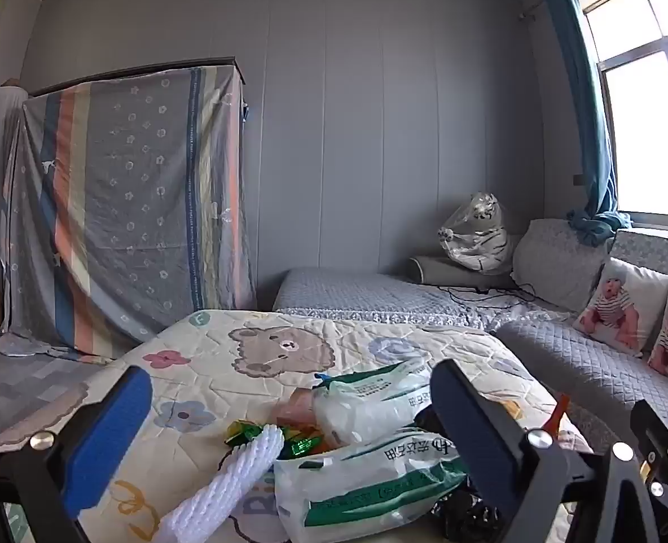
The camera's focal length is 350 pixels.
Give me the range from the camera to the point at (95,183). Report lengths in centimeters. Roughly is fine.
152 cm
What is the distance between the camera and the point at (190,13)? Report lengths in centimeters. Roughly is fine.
186 cm
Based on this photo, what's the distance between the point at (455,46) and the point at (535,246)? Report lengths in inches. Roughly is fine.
61 in
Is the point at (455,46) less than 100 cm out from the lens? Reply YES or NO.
NO
